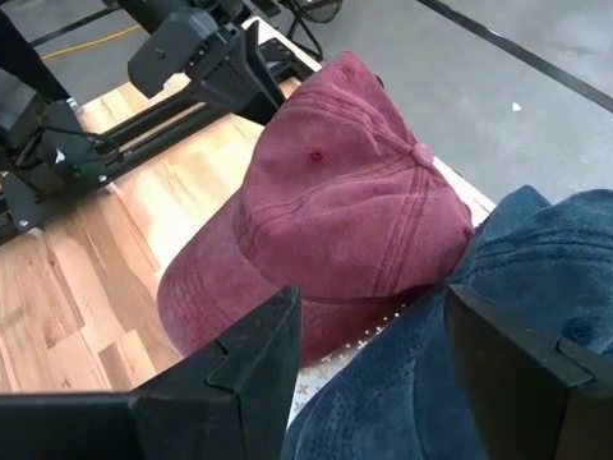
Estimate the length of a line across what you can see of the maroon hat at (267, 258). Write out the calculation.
Physical size ~ 20.5 cm
Opposite edges: (169, 332), (421, 145)
Size in the image = sqrt((421 - 169)**2 + (332 - 145)**2) = 314 px
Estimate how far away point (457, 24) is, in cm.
201.0
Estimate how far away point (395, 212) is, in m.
0.23
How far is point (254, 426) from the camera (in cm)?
6.7
